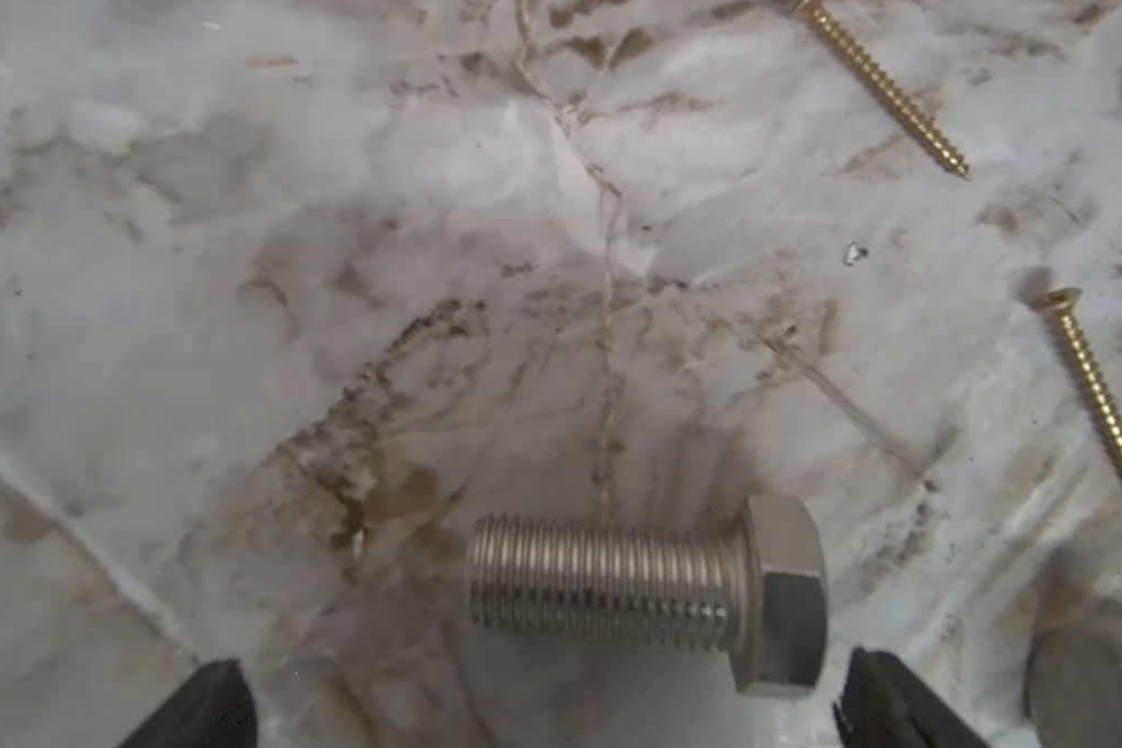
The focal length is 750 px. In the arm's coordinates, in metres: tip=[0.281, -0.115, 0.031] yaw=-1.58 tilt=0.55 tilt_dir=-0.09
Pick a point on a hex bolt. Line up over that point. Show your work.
Hex bolt: pixel (733, 590)
Going straight down, the gripper lands at: (539, 631)
Gap right in the image ≈ 0.027 m
Gap up in the image ≈ 0.009 m
Image right, in the arm's axes = (cos(yaw), sin(yaw)) = (cos(-1.58), sin(-1.58)) = (-0.009, -1.000)
Image up, in the arm's axes = (-sin(yaw), cos(yaw)) = (1.000, -0.009)
Move = gap right * image right + gap up * image up = 0.027 * (-0.009, -1.000) + 0.009 * (1.000, -0.009) = (0.009, -0.027) m
Goal = tip + move = (0.281, -0.115) + (0.009, -0.027) = (0.290, -0.142) m
Distance to move = sqrt(0.009^2 + (-0.027)^2) = 0.028 m
Lined up to begin with (within 0.02 m)? 0.028 >= 0.02, so no
